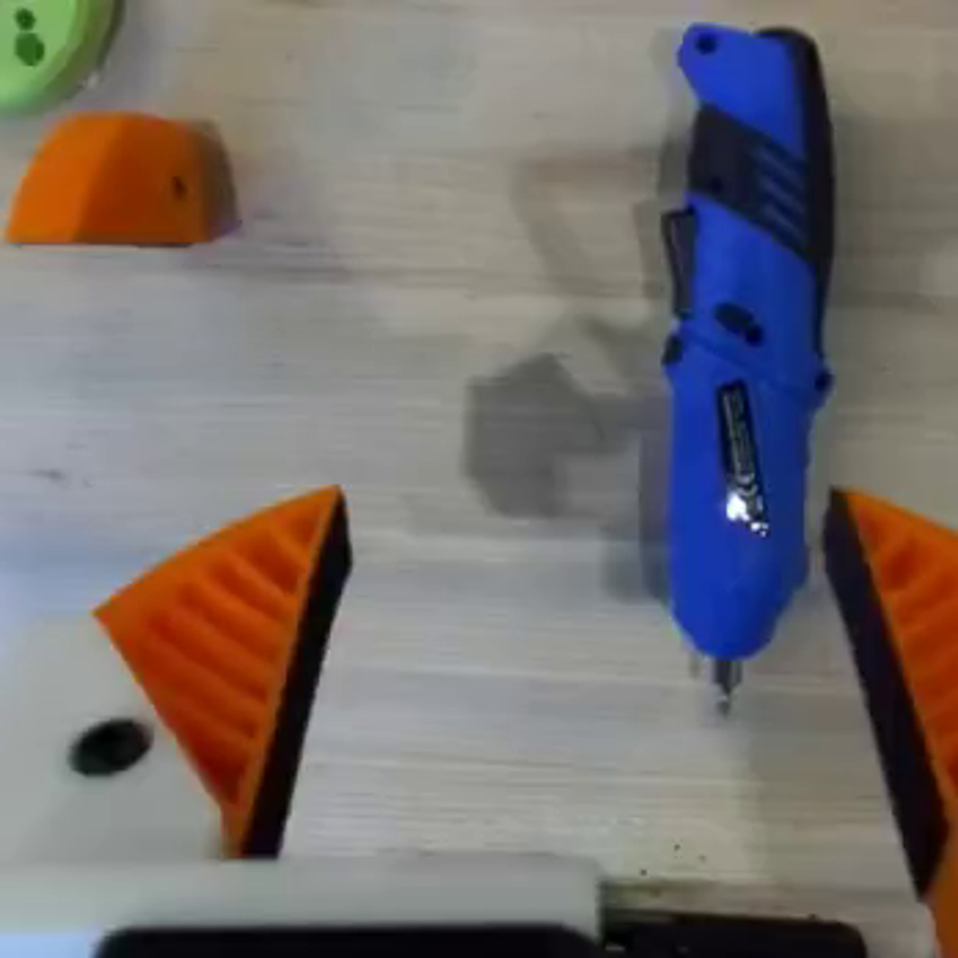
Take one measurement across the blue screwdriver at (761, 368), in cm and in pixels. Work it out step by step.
Physical size ≈ 5.1 cm
Edges: (667, 368), (827, 368)
Apparent size = 827 - 667 = 160 px
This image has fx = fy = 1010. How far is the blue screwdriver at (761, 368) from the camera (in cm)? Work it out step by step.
Distance = focal length × physical size / apparent size = 1010 × 5.1 / 160 = 32.2 cm
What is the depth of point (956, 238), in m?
0.344
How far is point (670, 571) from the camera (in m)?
0.346
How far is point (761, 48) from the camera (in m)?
0.299
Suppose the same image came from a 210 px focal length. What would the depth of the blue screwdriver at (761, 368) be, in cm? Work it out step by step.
Distance = focal length × physical size / apparent size = 210 × 5.1 / 160 = 6.7 cm
